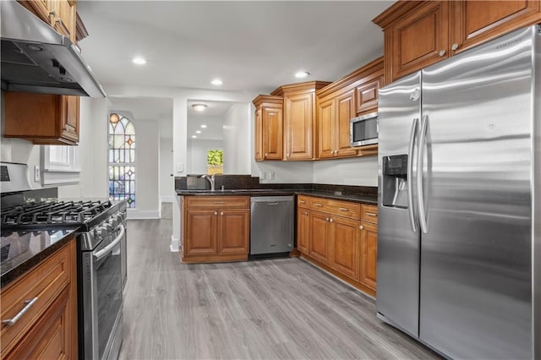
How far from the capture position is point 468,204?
1725 mm

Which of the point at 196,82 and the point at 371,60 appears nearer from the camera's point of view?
the point at 371,60

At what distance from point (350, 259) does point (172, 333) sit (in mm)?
1759

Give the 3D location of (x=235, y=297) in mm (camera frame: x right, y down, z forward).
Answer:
(-324, 1090, 2943)

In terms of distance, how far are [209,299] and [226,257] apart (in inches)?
51.3

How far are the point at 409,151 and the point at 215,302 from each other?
80.5 inches

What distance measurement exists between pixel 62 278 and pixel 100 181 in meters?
4.26

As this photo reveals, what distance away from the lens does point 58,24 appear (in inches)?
76.4

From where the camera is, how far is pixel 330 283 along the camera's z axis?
3.35 meters

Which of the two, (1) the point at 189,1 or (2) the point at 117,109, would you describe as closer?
(1) the point at 189,1

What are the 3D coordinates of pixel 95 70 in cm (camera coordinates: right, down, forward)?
(-213, -134, 389)

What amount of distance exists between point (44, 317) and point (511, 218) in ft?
6.47

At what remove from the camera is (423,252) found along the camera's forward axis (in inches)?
78.6

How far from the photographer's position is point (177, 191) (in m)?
4.54

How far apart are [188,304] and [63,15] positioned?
7.72 feet

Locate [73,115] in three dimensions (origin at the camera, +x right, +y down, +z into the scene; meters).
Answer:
(-1.52, -0.50, 2.47)

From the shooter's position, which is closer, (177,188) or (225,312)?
(225,312)

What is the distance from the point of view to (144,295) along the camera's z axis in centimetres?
297

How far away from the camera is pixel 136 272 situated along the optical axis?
366cm

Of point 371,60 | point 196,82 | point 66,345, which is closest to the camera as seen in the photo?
point 66,345

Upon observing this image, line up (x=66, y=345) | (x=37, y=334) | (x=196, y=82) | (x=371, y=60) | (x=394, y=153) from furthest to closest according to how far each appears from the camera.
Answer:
(x=196, y=82)
(x=371, y=60)
(x=394, y=153)
(x=66, y=345)
(x=37, y=334)

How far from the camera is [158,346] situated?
2.11 meters

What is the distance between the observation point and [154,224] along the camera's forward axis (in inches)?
281
